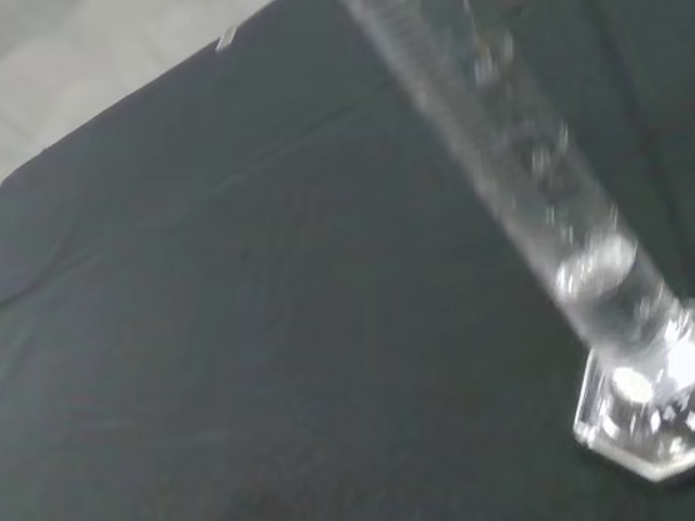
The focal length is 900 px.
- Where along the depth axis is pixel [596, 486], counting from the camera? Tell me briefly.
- 0.267 m or so.
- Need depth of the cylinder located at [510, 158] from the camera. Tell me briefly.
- Around 0.216 m.
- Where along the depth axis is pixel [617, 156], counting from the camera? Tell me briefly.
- 0.378 m or so.
